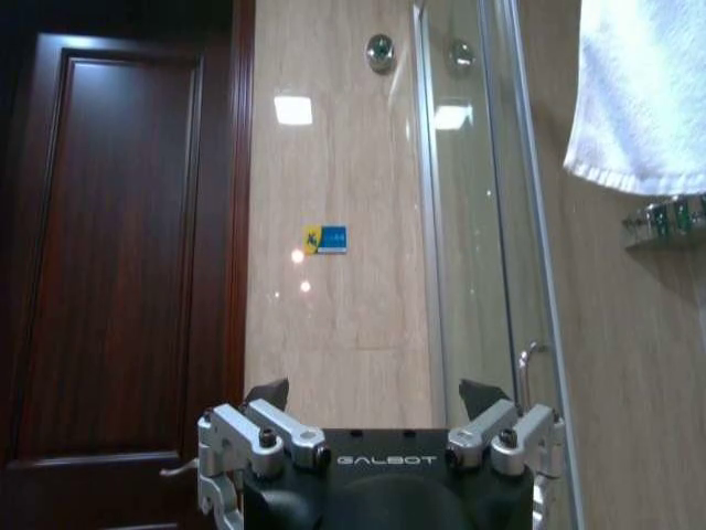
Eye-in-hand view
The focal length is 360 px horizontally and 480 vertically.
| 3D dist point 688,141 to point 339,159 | 808 millimeters |
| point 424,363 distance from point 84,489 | 946 millimeters |
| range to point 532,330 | 617 millimeters |
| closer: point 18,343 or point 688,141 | point 688,141 |
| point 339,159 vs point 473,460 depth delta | 955 millimeters |
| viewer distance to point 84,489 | 948 millimeters |
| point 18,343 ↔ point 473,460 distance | 1318 millimeters |
